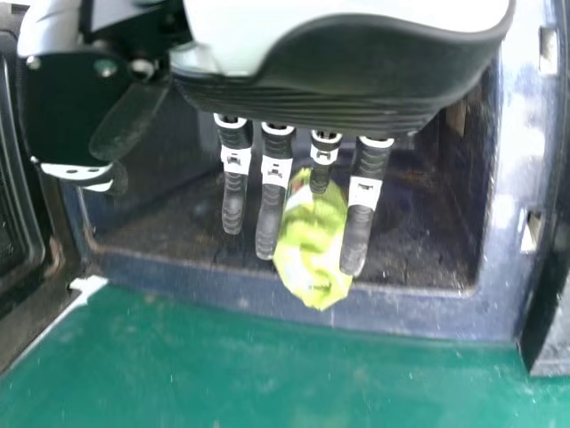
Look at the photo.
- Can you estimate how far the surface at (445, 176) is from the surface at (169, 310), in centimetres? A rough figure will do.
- 31 cm.
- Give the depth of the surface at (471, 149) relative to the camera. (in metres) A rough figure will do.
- 0.21 m.
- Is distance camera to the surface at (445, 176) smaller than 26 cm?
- Nope.
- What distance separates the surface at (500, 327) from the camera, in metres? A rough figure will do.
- 0.17 m.
